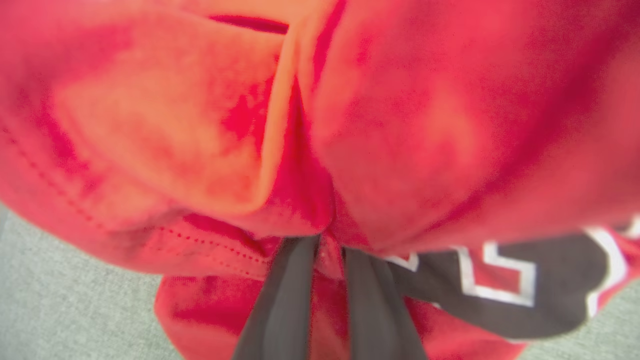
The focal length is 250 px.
> Find the depth of the point at (x=105, y=311). Roughly is fine.
approximately 0.10 metres
> What's the distance to the point at (x=110, y=322) from the camera position? Roughly is fine.
approximately 0.10 metres
> Depth reading at the point at (x=119, y=316)? Roughly is fine.
approximately 0.10 metres
